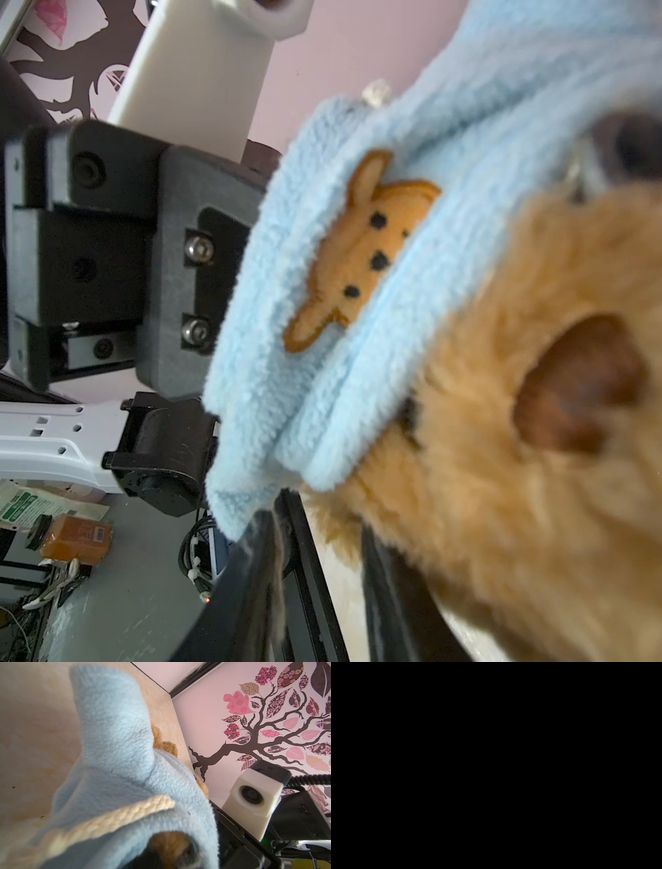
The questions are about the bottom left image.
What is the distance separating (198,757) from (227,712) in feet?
0.995

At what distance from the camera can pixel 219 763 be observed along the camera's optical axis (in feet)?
2.396

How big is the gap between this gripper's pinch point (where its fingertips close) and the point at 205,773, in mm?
733

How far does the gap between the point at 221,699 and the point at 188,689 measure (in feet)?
0.756

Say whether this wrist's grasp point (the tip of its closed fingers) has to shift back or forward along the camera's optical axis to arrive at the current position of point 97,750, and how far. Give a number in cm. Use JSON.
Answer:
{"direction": "back", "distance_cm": 4.1}

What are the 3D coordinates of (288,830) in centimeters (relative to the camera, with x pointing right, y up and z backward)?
(16.3, -8.8, -15.6)

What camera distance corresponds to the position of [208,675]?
2.353 ft

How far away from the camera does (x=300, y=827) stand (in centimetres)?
14.6

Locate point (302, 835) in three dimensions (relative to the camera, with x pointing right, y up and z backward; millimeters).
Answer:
(172, -90, -147)

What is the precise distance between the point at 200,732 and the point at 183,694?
0.276 m

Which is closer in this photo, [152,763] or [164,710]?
[152,763]

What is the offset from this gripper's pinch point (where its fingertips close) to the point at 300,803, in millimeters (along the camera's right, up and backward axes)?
(175, -2, -57)

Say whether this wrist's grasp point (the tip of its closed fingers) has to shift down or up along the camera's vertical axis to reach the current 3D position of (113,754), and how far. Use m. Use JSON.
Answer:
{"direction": "up", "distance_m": 0.054}

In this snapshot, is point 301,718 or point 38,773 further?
point 301,718

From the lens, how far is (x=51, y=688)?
228 millimetres

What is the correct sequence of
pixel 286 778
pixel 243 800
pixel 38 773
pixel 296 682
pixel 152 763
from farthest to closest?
pixel 296 682 > pixel 38 773 > pixel 243 800 > pixel 286 778 > pixel 152 763

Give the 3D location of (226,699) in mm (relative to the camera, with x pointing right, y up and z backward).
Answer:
(349, 336, -679)

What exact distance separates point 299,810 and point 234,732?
23.94 inches

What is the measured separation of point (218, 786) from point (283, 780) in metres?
0.699

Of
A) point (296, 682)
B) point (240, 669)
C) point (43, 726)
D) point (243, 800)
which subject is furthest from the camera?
point (240, 669)

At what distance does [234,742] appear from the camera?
67.7 centimetres

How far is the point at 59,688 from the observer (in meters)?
0.240

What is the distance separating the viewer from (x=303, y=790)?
0.156 metres

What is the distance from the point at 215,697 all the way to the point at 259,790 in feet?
2.442

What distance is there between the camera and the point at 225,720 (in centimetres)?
69.2

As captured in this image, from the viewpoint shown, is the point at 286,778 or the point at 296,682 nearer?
the point at 286,778

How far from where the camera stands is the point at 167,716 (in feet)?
2.111
